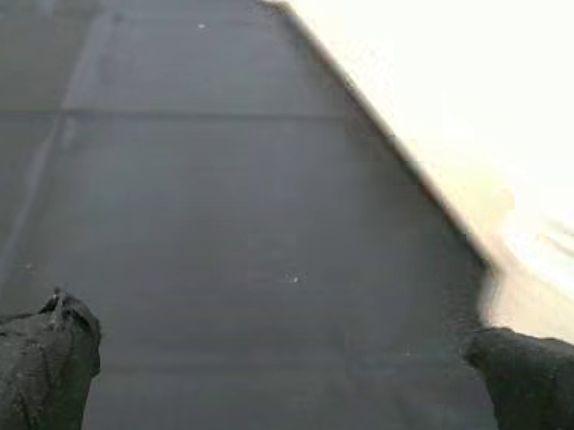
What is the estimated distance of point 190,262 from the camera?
0.27 metres

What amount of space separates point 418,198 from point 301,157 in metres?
0.07

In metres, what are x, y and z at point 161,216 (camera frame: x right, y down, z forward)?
(-0.061, 0.001, 0.296)

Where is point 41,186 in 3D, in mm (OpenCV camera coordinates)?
(-126, -15, 309)

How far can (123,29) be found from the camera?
52.5cm

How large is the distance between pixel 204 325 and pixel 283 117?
202mm

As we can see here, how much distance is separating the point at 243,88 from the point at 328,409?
0.924 ft

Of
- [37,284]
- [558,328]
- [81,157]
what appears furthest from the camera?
[81,157]

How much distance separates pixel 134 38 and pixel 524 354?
47.4cm

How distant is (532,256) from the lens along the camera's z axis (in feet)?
0.67

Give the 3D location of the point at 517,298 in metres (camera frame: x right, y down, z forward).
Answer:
(0.079, 0.029, 0.215)

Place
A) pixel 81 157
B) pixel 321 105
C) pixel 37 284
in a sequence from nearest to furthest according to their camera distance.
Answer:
1. pixel 37 284
2. pixel 81 157
3. pixel 321 105

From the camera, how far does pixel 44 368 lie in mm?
76

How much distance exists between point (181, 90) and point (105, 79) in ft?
0.18

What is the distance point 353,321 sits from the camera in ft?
0.81

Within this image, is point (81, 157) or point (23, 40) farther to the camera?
point (23, 40)

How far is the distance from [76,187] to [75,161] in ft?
0.09

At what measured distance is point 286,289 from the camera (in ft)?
0.85

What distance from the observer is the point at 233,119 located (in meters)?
0.40

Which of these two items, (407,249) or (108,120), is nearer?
(407,249)

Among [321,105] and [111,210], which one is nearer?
[111,210]

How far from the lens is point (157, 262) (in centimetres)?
26.6

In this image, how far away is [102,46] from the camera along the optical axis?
486 millimetres
